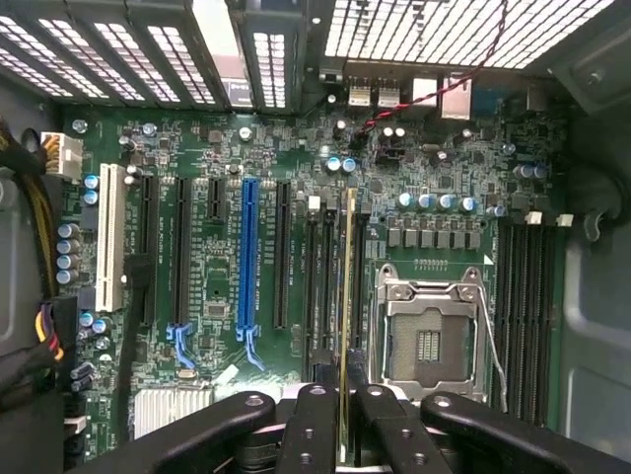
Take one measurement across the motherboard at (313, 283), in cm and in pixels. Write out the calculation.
Real size ≈ 28.4 cm
Edges: (60, 282), (517, 285)
Size in the image = √((517 - 60)² + (285 - 282)²) = 457 px
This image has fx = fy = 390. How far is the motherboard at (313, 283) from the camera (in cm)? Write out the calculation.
Distance = focal length × real size / size in the image = 390 × 28.4 / 457 = 24.2 cm
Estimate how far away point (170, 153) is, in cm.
24.1
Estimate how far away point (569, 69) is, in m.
0.20
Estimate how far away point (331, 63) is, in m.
0.21
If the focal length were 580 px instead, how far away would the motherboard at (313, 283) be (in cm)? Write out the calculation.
Distance = focal length × real size / size in the image = 580 × 28.4 / 457 = 36.0 cm
